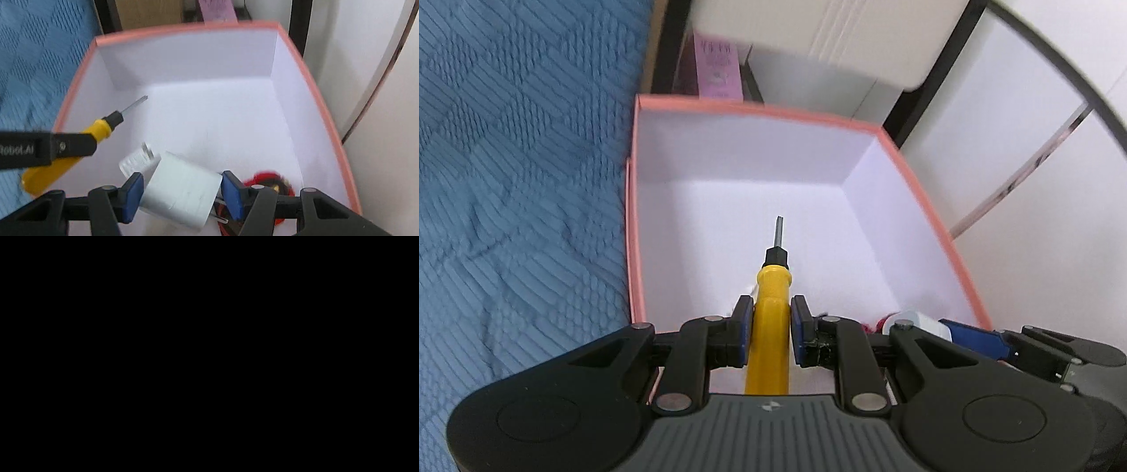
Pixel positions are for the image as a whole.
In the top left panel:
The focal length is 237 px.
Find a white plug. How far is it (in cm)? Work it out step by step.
Pixel: (183, 191)
Edge pixels: (149, 179), (212, 204)
Size in the image = √((212 − 149)² + (204 − 179)²) = 68 px
True size ≈ 3.8 cm
Depth = focal length × true size / size in the image = 237 × 3.8 / 68 = 13.2 cm
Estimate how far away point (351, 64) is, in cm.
30.4
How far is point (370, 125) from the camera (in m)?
0.275
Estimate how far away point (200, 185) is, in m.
0.129
